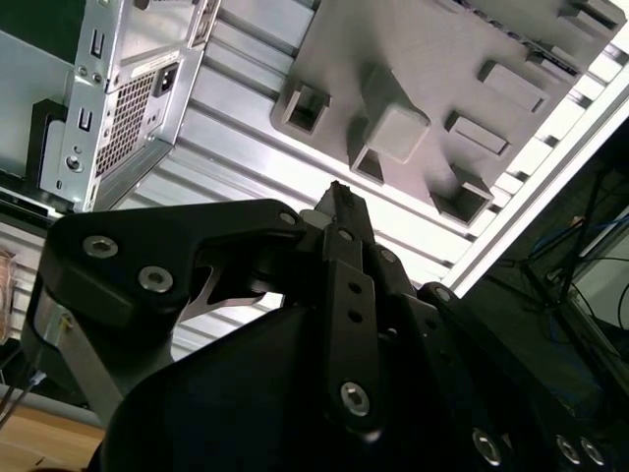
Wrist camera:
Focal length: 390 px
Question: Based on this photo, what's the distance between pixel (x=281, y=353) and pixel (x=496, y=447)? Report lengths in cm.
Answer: 4.1 cm.

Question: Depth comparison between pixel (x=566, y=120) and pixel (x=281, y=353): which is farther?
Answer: Pixel (x=566, y=120).

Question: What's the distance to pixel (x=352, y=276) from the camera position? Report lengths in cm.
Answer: 9.8 cm.

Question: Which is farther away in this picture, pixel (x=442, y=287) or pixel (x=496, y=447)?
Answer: Pixel (x=442, y=287).

